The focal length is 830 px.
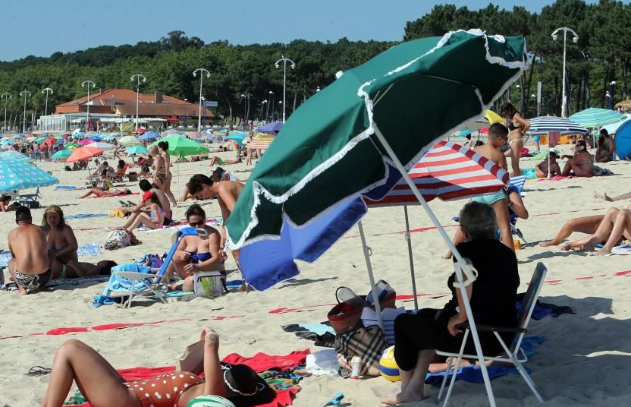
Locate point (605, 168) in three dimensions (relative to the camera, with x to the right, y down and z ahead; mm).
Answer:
(6042, -719, 17227)

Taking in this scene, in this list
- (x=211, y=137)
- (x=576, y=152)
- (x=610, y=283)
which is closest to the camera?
(x=610, y=283)

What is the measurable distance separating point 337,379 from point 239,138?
33.3m

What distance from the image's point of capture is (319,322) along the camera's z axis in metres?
6.45

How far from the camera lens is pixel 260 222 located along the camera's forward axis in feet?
12.0

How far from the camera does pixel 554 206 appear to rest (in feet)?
42.0

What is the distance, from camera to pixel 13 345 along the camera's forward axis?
21.3 ft

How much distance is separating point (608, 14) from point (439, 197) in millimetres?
56218

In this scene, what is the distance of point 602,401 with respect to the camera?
4.12 metres

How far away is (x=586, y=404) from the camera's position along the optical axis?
409 cm

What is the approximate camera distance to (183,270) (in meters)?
8.39

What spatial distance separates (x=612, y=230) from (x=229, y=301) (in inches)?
154

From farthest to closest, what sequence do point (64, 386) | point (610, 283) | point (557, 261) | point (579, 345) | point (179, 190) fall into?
point (179, 190), point (557, 261), point (610, 283), point (579, 345), point (64, 386)

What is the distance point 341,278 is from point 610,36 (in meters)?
49.5

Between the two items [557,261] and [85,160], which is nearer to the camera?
[557,261]

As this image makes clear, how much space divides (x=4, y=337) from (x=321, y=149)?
4382 mm

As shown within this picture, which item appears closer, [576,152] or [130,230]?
[130,230]

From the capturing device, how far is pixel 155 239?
12.6 metres

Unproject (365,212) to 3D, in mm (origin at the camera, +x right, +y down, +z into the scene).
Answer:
(310, 59, 5187)

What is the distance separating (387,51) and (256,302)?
3.93 meters

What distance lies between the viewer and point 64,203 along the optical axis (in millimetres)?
20982

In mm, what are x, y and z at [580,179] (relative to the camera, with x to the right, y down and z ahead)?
(5232, -472, 16336)

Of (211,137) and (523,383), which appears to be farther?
(211,137)
